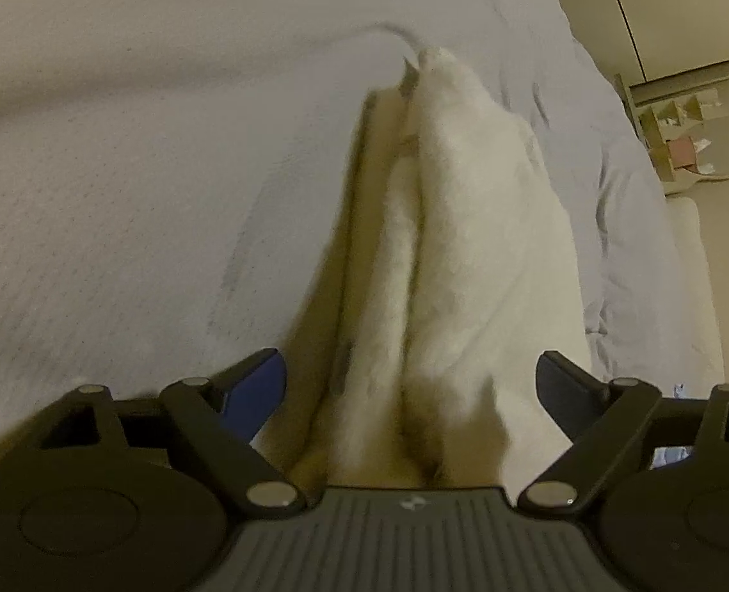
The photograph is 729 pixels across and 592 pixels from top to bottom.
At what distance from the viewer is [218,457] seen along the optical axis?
7.4cm

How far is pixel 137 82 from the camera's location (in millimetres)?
111

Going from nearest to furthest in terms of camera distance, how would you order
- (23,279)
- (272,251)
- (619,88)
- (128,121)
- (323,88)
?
(23,279) → (128,121) → (272,251) → (323,88) → (619,88)

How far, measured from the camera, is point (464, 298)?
0.474ft

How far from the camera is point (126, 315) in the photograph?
104 millimetres

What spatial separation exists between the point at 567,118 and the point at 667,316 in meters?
0.47

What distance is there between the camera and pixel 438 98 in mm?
172

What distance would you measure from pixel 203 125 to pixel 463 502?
0.12m

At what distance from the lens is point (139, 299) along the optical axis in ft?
0.35

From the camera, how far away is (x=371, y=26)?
0.713 feet

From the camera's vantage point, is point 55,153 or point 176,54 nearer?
point 55,153

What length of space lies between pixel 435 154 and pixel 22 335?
136 mm

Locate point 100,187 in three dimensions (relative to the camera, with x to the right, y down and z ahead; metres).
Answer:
(-0.065, -0.024, 0.101)

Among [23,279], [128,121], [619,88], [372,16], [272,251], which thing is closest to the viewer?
[23,279]

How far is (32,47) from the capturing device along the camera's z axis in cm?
8.3

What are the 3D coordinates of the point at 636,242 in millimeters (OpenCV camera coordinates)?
(520, -94, 805)

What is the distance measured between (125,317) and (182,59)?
0.08 m

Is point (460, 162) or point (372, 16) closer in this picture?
point (460, 162)

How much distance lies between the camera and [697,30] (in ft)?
5.22

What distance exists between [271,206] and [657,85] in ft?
8.34

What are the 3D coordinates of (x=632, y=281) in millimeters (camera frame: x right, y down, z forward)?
(469, -18, 748)

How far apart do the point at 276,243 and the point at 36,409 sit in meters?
0.09

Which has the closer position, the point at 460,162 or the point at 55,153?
the point at 55,153
